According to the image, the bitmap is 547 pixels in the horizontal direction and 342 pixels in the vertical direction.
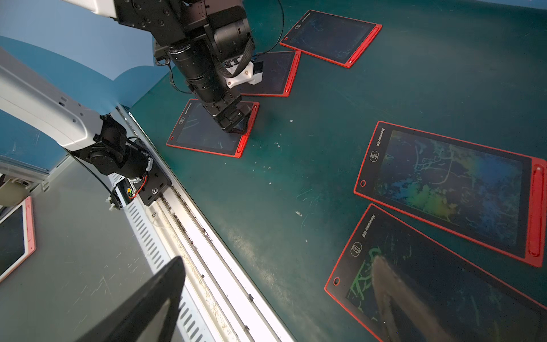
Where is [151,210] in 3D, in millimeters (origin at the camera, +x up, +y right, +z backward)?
(-105, -273, -425)

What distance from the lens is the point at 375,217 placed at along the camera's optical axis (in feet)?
1.000

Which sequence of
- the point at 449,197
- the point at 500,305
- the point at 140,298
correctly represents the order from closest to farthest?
the point at 140,298 → the point at 500,305 → the point at 449,197

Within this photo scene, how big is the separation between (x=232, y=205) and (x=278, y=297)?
0.169 metres

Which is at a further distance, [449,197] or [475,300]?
[449,197]

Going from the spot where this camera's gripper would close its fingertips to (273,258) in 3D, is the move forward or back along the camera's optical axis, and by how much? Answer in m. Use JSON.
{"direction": "forward", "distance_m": 0.226}

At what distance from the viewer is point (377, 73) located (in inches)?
16.40

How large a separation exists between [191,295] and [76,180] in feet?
1.616

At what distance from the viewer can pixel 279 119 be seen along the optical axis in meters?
0.438

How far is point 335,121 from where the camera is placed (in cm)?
39.6

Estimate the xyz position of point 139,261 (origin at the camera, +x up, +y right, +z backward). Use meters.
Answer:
(-0.190, -0.270, -0.382)

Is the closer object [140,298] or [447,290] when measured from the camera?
[140,298]

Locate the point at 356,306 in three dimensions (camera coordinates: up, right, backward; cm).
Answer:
(-19.0, 11.5, -26.7)

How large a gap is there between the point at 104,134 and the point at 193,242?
25.2 centimetres

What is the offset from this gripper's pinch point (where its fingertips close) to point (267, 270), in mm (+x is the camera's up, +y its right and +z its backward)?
(-120, -11, -221)

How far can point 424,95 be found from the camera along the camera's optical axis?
0.368 metres

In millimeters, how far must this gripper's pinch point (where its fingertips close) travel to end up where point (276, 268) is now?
247

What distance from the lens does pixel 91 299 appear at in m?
0.377

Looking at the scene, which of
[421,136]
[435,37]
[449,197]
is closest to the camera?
[449,197]

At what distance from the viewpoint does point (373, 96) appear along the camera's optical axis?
0.396 m

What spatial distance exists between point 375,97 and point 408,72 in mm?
85

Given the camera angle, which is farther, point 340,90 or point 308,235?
point 340,90

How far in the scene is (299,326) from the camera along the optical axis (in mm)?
274

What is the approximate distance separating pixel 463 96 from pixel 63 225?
92.1cm

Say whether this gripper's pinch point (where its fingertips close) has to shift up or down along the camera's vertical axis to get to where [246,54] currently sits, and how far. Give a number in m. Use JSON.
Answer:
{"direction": "up", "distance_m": 0.207}

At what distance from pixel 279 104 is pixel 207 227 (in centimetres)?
29.5

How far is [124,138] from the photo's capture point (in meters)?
0.407
